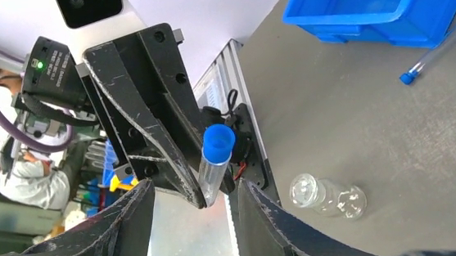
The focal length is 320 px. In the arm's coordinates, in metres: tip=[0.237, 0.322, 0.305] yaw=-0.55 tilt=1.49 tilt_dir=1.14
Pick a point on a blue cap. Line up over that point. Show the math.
Blue cap: pixel (219, 136)
Going straight down, the gripper lands at: (210, 189)
Error right in the picture ≈ 0.029 m
Error up in the picture ≈ 0.007 m
Picture right, in the arm's axes = (cos(yaw), sin(yaw)) = (cos(-0.55), sin(-0.55)) = (0.853, -0.523)
Picture up, in the arm's axes = (-sin(yaw), cos(yaw)) = (0.523, 0.853)
Move = error right * picture right + error up * picture up = 0.029 * (0.853, -0.523) + 0.007 * (0.523, 0.853) = (0.028, -0.009) m
Goal = tip + move = (0.237, 0.322) + (0.028, -0.009) = (0.265, 0.313) m
Length of the move = sqrt(0.028^2 + (-0.009)^2) = 0.029 m
Lined up before moving (within 0.02 m)? 0.029 >= 0.02, so no
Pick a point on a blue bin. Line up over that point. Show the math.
Blue bin: pixel (383, 0)
Going straight down, the gripper lands at: (210, 189)
Error right in the picture ≈ 0.034 m
Error up in the picture ≈ 0.328 m
Picture right, in the arm's axes = (cos(yaw), sin(yaw)) = (cos(-0.55), sin(-0.55)) = (0.853, -0.523)
Picture up, in the arm's axes = (-sin(yaw), cos(yaw)) = (0.523, 0.853)
Move = error right * picture right + error up * picture up = 0.034 * (0.853, -0.523) + 0.328 * (0.523, 0.853) = (0.201, 0.262) m
Goal = tip + move = (0.237, 0.322) + (0.201, 0.262) = (0.438, 0.584) m
Length of the move = sqrt(0.201^2 + 0.262^2) = 0.330 m
Lined up before moving (within 0.02 m)? 0.330 >= 0.02, so no
